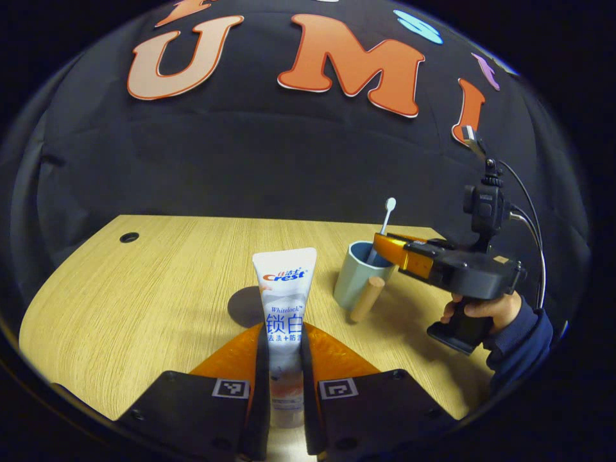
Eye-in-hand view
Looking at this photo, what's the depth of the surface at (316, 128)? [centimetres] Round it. Approx. 54 cm.
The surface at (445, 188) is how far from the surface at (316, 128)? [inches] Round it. Approx. 27 in.
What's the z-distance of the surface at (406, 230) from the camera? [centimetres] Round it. Approx. 83 cm.
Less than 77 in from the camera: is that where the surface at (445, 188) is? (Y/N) Y.
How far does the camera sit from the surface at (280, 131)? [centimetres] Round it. Approx. 53 cm.
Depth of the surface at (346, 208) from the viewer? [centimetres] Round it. Approx. 79 cm.
